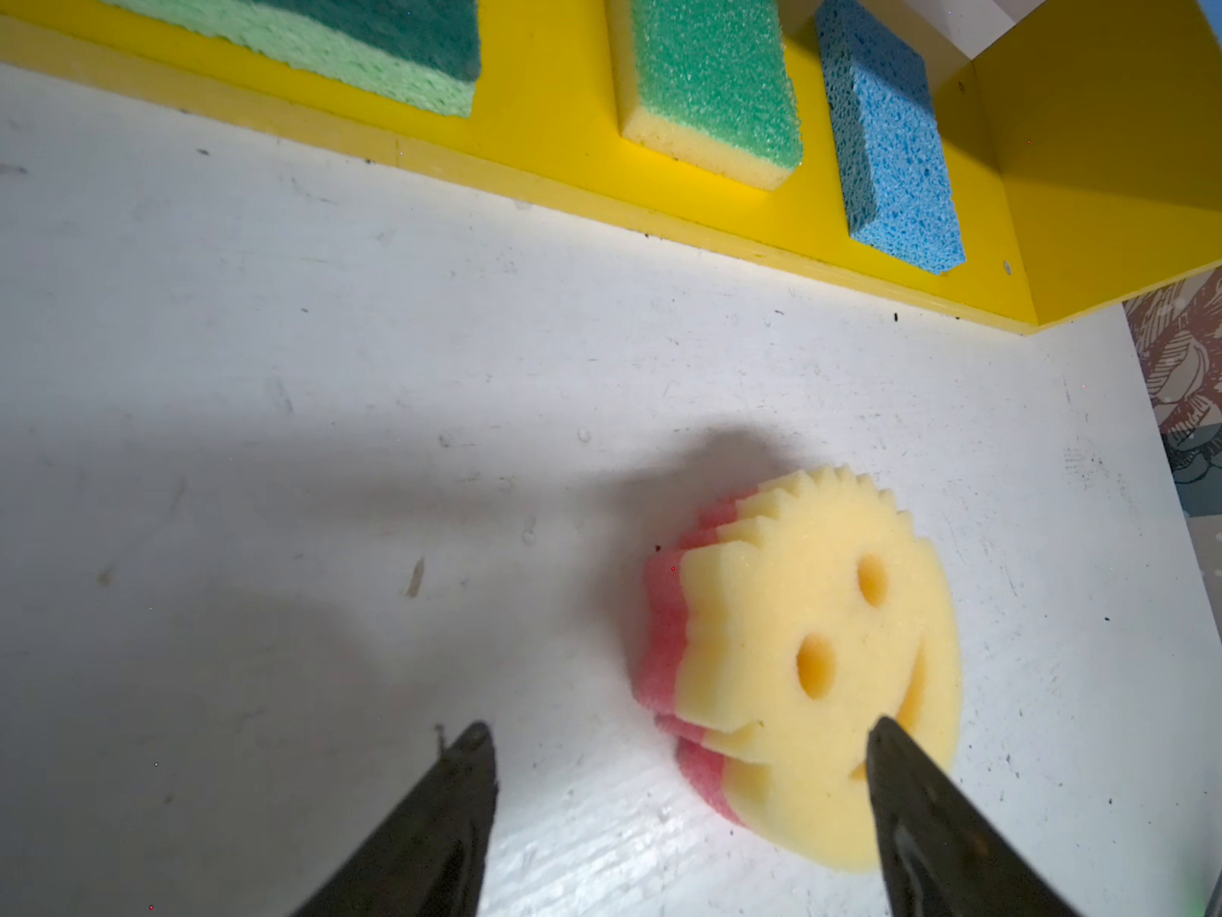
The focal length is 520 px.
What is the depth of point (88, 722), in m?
0.089
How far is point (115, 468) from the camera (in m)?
0.098
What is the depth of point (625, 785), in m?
0.141
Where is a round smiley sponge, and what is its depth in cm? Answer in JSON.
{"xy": [801, 600], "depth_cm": 14.3}
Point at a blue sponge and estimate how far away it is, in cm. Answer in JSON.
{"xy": [888, 141], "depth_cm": 24.6}
